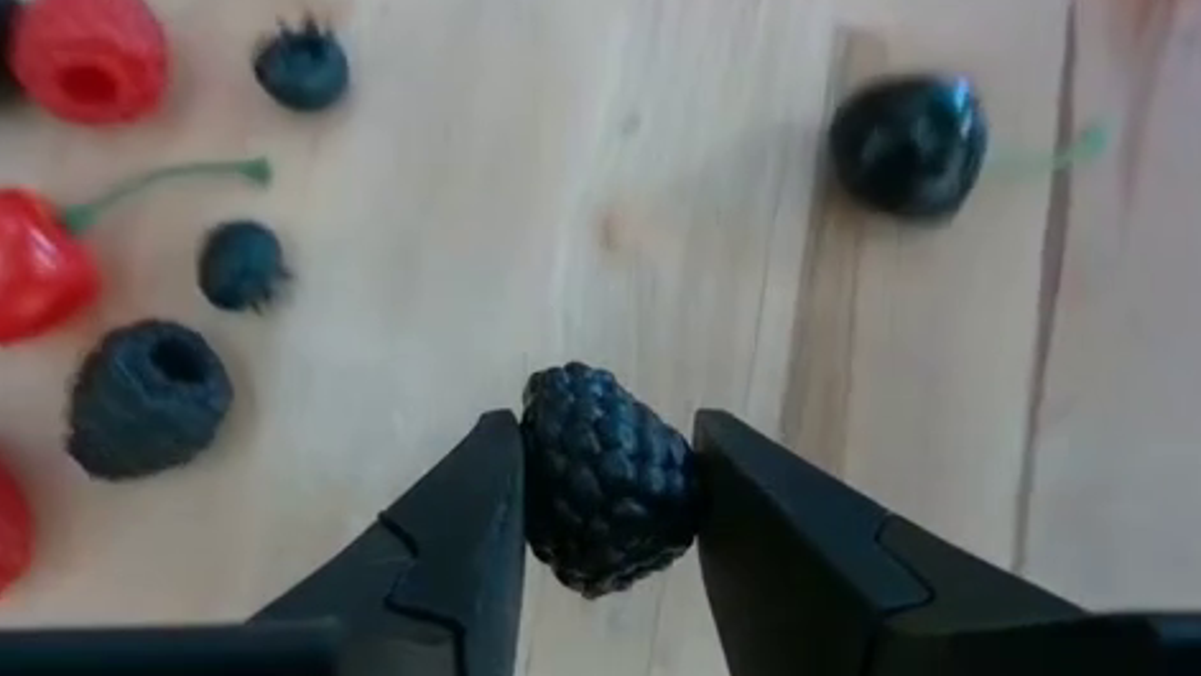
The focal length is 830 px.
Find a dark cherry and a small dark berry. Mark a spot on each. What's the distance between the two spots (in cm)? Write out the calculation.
Dark cherry: pixel (911, 126), depth ≈ 13.1 cm
Small dark berry: pixel (151, 396), depth ≈ 12.0 cm
Difference across the image ≈ 12.3 cm
Depth difference = 13.1 - 12.0 = 1.1 cm
Total distance = √(difference across the image² + depth difference²) = √(12.3² + 1.1²) = 12.3 cm
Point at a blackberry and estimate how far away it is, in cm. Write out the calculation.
Pixel: (615, 491)
Opposite edges: (607, 374), (618, 591)
Size in the image = √((618 - 607)² + (591 - 374)²) = 217 px
True size ≈ 2.6 cm
Distance = focal length × true size / size in the image = 830 × 2.6 / 217 = 9.9 cm
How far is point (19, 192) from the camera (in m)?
0.13
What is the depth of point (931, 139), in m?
0.13
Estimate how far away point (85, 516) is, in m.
0.14
